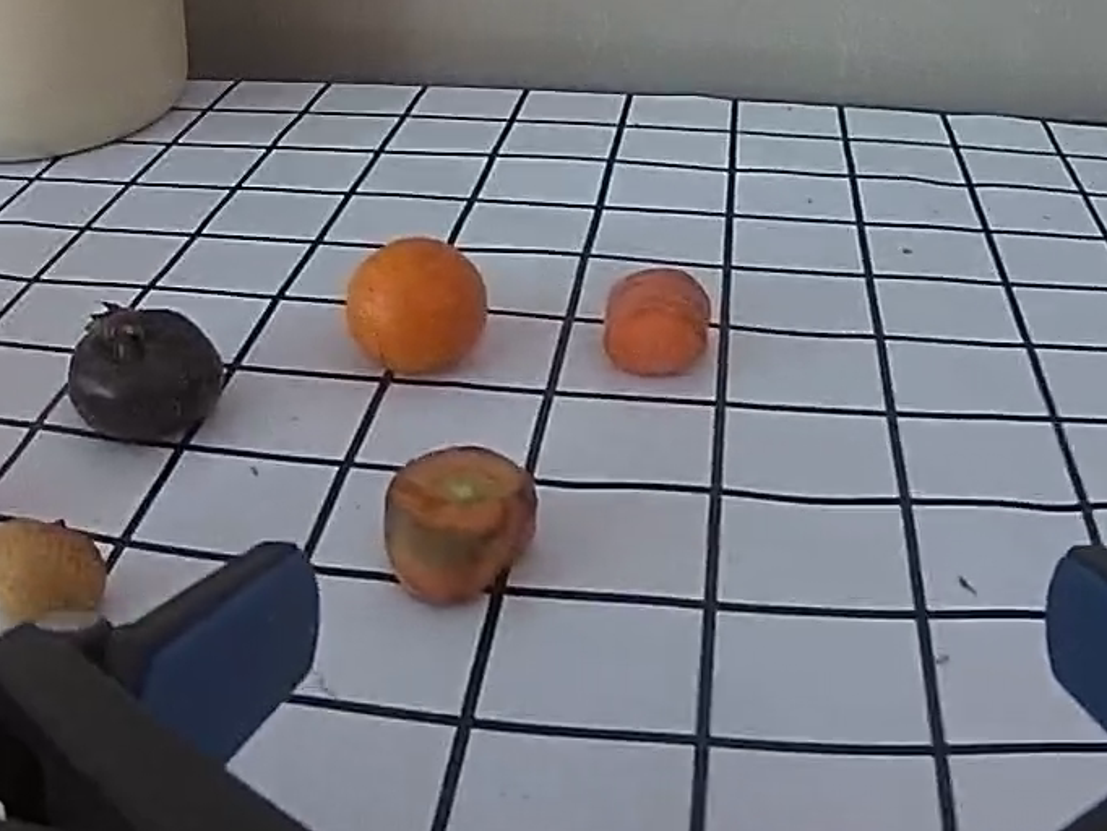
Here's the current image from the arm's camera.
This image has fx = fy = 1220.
> Sweeping the small tan fruit at (36,572) farther from the larger orange fruit at (414,292): fingers go on which side of the small tan fruit at (36,572), right or left, in the camera view?
Right
> If the camera were centred on the small tan fruit at (36,572) and should pan to centre the larger orange fruit at (414,292), which pan direction would be an error, right or left?
Left
